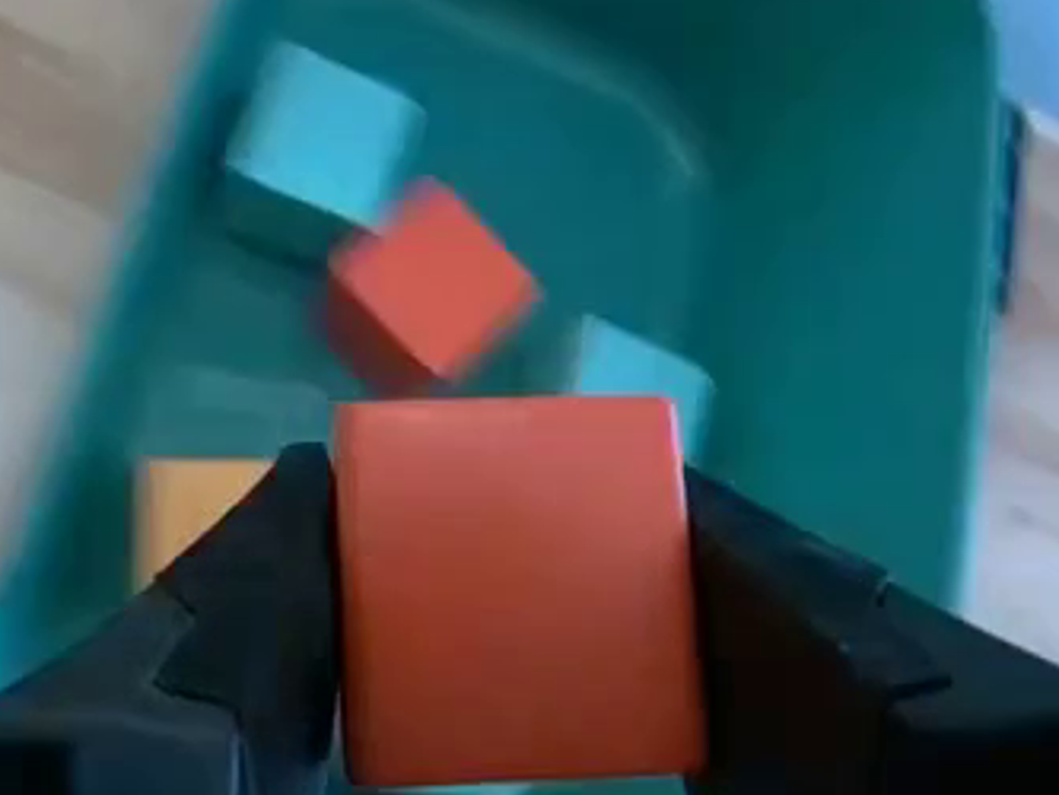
the red cube_width (millimetres) = 29
less depth (the teal tray vs the red cube) = red cube
